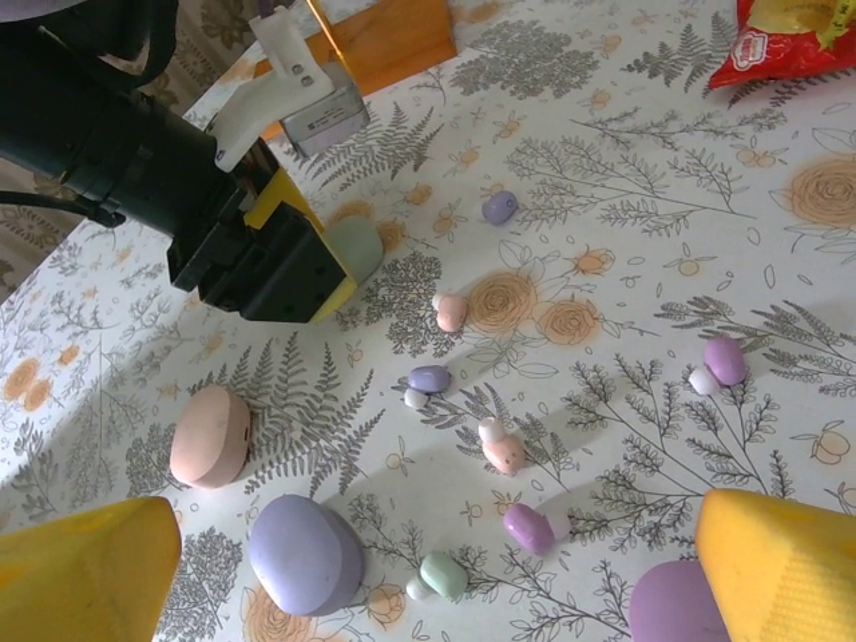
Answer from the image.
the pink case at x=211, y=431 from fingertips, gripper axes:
left: 4.9 inches, then down: 4.3 inches, then forward: 6.8 inches
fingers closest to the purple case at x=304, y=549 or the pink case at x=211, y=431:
the purple case
